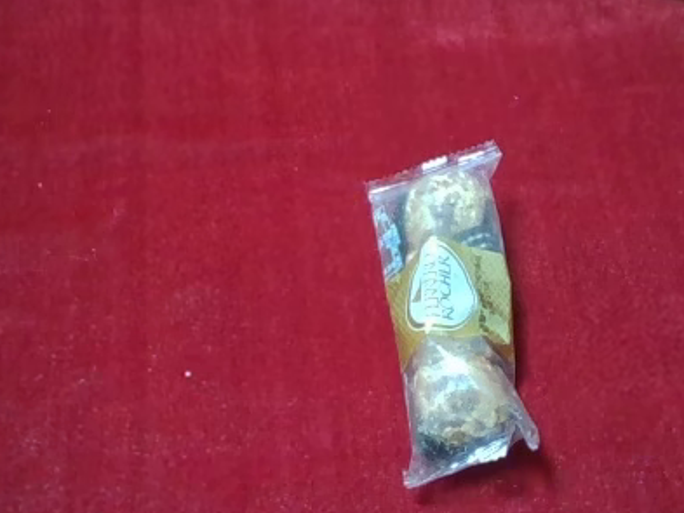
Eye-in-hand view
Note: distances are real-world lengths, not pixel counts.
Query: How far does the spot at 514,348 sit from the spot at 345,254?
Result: 80 mm
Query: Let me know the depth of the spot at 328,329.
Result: 421 mm
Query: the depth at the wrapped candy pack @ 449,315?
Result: 385 mm
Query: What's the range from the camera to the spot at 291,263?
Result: 439 mm
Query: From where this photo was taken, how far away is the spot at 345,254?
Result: 441 mm
